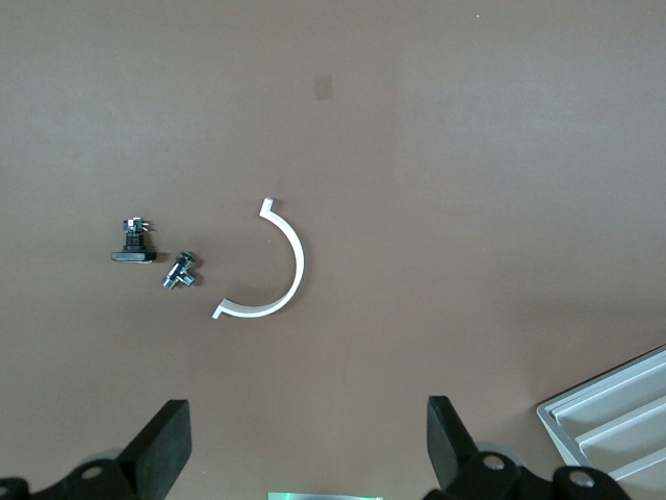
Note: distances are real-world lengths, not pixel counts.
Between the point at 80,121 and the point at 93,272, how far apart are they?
22.0cm

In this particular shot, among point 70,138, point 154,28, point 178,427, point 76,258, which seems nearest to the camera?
point 178,427

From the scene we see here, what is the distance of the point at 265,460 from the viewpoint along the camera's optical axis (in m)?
0.66

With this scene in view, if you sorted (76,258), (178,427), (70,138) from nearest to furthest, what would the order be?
(178,427) → (70,138) → (76,258)

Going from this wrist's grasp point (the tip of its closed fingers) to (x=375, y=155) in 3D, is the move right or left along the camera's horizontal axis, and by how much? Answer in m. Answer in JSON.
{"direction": "right", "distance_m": 0.064}

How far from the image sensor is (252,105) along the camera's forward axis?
0.55 m

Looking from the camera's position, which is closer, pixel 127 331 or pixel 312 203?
pixel 312 203

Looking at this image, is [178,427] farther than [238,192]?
No

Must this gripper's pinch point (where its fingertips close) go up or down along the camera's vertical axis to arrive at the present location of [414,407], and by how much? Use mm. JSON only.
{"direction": "down", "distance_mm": 177}

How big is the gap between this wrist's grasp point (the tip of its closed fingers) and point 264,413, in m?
0.53

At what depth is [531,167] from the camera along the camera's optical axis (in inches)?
21.50

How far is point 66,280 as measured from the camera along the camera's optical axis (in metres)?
0.61

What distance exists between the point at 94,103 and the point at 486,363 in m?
0.68

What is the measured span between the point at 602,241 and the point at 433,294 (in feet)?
0.80

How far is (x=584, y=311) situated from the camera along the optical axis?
1.914 feet

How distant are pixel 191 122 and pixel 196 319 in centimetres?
28.9

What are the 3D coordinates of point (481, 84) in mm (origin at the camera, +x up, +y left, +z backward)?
(223, -191, -527)

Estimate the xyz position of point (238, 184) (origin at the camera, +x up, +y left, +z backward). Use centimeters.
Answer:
(9.9, 13.8, -57.1)

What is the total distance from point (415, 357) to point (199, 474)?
1.365ft

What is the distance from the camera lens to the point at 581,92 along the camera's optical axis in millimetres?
523

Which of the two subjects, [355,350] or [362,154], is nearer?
[362,154]

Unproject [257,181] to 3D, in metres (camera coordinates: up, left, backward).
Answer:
(0.103, 0.111, -0.569)

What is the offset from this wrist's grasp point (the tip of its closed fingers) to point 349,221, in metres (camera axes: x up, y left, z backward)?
(0.109, -0.029, -0.410)

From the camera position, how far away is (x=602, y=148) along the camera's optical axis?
53.6 centimetres

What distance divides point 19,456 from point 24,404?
10.0cm

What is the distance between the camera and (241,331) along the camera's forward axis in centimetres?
61.7

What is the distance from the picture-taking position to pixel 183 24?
0.53 metres
